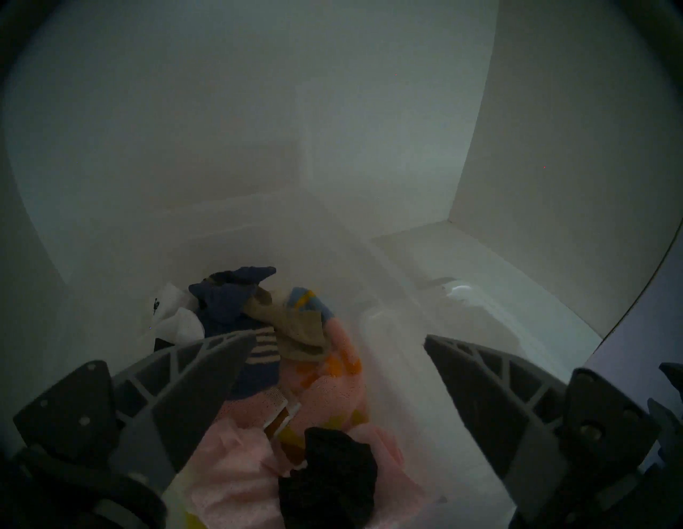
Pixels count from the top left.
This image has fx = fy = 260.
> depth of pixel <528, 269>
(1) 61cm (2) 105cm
(1)
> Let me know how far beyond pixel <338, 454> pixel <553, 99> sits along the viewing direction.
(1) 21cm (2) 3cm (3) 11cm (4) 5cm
(1)
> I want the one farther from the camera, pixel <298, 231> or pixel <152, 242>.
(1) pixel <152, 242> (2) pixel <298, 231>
(2)
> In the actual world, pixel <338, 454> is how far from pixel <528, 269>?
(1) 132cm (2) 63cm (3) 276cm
(2)
